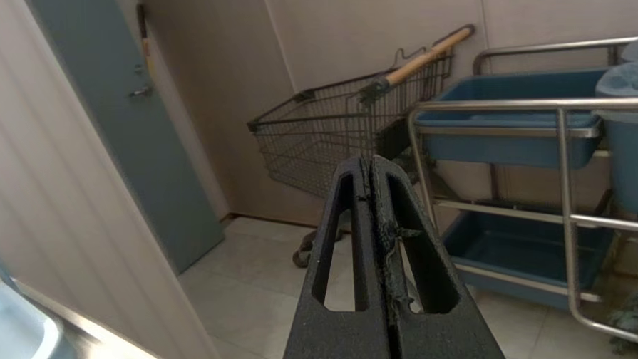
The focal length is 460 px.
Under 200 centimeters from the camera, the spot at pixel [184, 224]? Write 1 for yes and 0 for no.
0
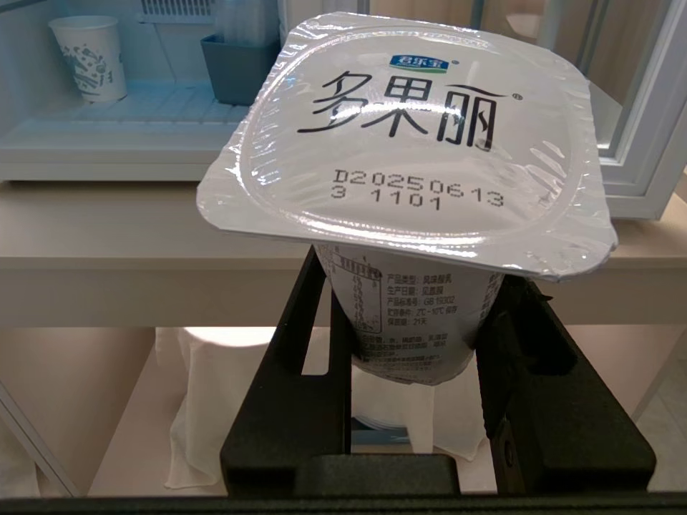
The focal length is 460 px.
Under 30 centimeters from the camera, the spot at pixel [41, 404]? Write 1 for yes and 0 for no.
0
